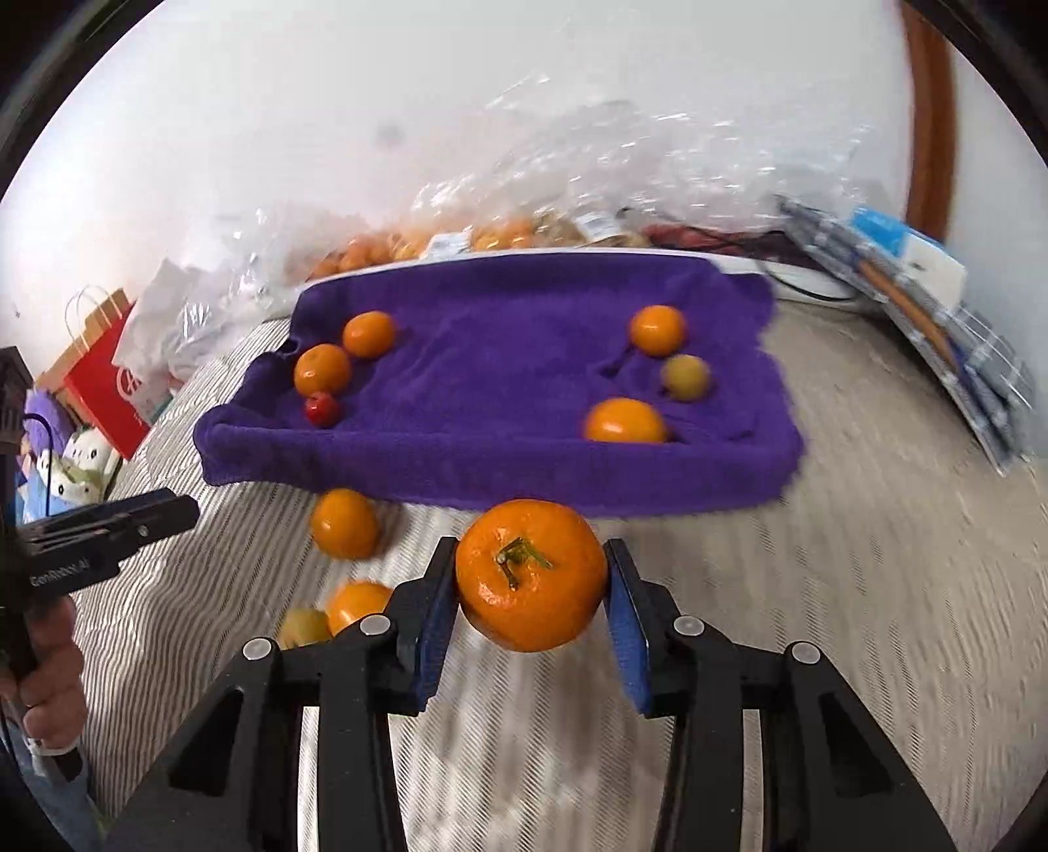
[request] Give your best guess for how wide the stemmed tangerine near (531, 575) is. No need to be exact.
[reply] 0.04 m
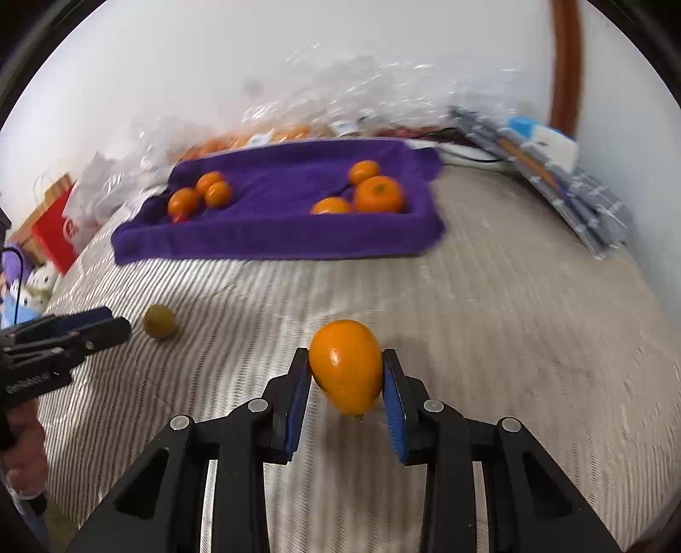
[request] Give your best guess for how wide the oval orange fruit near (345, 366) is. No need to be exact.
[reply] 0.03 m
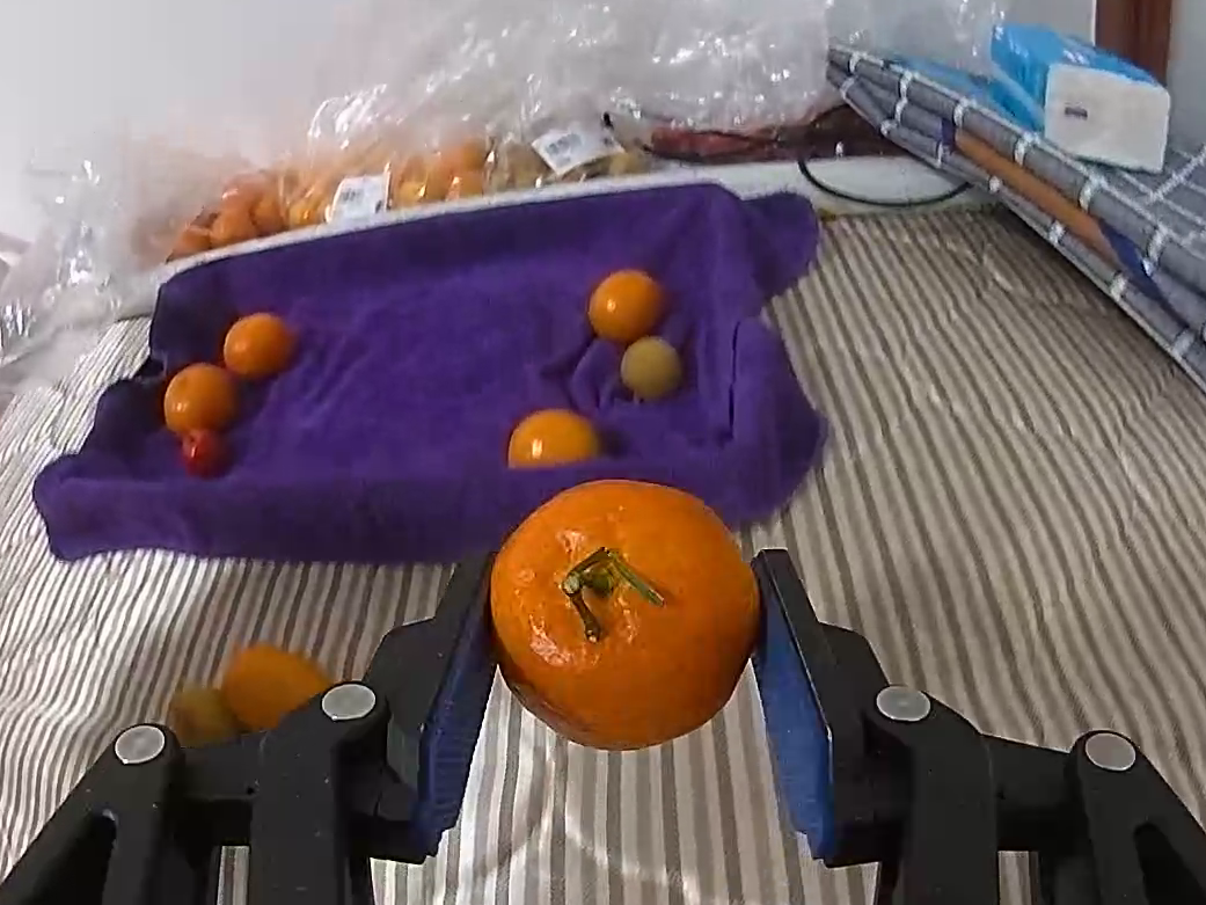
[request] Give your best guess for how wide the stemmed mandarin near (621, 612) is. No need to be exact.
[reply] 0.04 m
